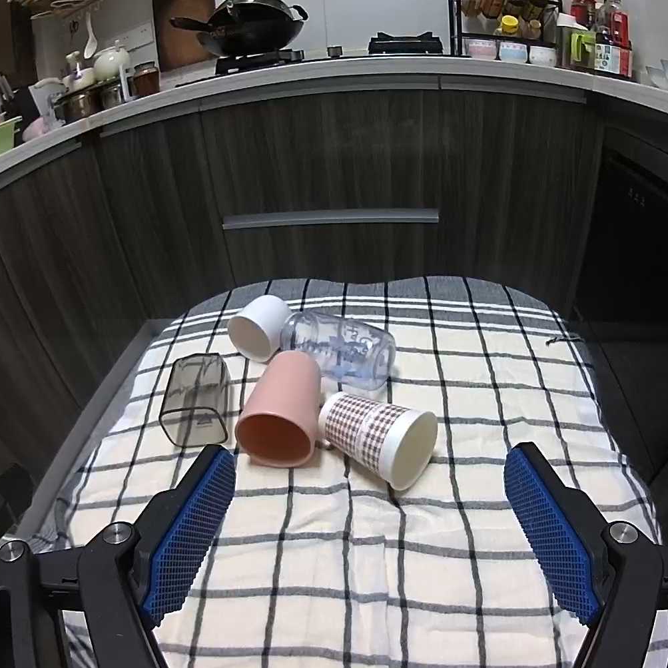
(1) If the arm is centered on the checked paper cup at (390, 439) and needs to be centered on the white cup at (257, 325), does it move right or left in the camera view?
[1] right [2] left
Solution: 2
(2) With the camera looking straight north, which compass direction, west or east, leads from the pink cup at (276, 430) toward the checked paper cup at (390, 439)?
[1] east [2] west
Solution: 1
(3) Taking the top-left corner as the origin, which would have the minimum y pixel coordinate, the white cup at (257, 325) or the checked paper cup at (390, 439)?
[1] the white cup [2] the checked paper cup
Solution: 1
